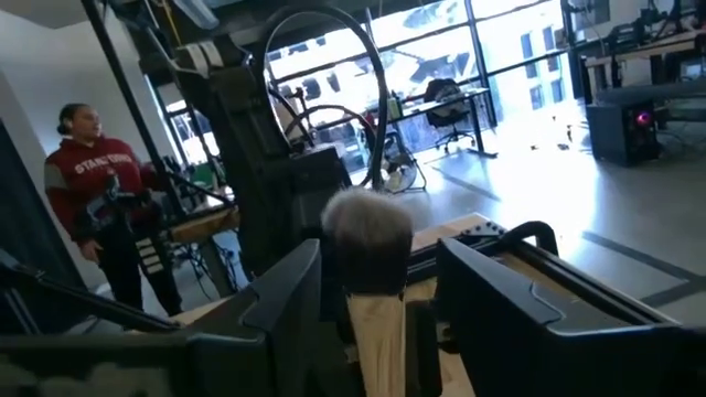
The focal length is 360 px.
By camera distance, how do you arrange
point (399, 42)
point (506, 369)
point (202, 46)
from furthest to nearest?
point (399, 42)
point (202, 46)
point (506, 369)

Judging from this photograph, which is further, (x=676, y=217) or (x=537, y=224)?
(x=676, y=217)

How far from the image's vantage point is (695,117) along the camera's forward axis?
2.60 metres

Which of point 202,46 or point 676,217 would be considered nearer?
point 202,46

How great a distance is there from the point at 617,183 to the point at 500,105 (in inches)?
84.16

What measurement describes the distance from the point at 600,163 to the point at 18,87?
4.99 m

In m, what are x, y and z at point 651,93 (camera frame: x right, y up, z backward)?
(2.238, 0.761, -2.641)

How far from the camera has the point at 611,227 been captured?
206.6 cm

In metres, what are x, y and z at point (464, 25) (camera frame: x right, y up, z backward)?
(1.363, 2.022, -4.253)

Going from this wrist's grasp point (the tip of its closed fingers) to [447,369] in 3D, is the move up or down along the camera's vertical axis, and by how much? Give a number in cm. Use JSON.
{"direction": "down", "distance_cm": 16.9}

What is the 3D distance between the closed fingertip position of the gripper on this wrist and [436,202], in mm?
3219

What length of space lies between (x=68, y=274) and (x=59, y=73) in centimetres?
192.3

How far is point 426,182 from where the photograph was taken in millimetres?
3881

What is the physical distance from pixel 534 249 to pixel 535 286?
0.52 meters

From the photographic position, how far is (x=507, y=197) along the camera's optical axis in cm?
289.2

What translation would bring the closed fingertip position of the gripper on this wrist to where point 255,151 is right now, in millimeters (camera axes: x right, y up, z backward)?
(-100, 60, -230)

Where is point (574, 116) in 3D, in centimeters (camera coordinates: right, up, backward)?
(245.5, 87.0, -390.9)

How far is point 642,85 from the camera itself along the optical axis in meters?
2.88

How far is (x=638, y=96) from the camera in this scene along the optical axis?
8.859 feet

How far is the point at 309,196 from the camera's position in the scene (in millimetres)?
262

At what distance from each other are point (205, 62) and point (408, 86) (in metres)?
4.33

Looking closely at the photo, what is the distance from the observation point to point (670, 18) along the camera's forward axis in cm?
274.9

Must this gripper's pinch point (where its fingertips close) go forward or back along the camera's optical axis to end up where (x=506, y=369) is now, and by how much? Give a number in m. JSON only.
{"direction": "back", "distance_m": 0.040}

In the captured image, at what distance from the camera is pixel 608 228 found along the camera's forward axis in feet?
6.78

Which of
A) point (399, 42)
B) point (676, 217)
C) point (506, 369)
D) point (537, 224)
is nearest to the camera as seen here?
point (506, 369)

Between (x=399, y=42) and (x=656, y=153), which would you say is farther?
(x=399, y=42)

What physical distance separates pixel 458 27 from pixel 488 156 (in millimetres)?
1583
